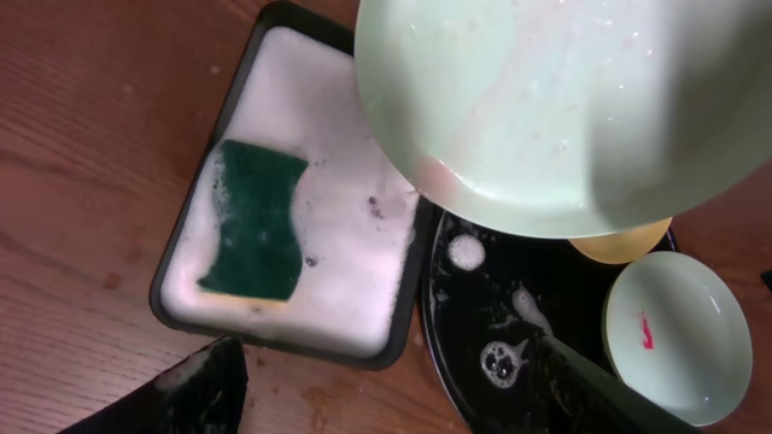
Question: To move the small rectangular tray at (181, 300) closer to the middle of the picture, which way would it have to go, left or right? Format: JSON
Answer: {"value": "right"}

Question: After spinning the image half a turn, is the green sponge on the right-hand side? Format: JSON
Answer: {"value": "yes"}

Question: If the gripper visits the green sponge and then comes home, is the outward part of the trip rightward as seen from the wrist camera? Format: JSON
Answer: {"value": "no"}

